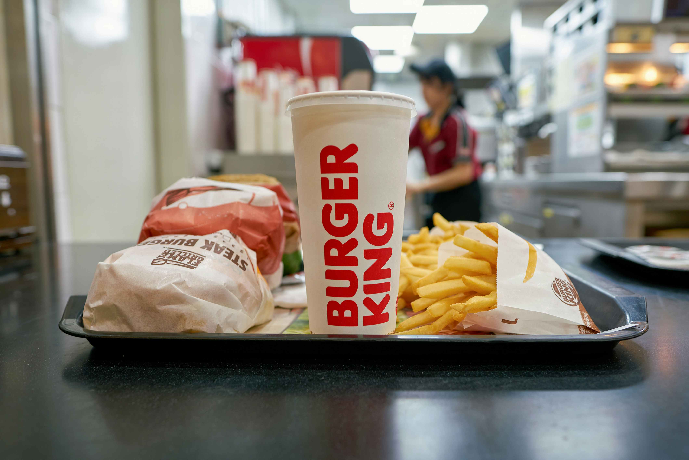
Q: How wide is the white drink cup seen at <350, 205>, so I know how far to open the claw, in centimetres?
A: Best guess: 7.7 cm.
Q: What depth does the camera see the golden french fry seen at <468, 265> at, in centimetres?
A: The depth is 42.5 cm.
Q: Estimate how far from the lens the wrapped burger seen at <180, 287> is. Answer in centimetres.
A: 39.2 cm or so.
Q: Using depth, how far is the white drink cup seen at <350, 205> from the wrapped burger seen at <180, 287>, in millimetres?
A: That's roughly 136 mm.
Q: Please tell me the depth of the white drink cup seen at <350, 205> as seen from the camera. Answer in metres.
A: Roughly 0.404 m from the viewpoint.
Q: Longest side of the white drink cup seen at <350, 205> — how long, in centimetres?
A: around 18.0 cm
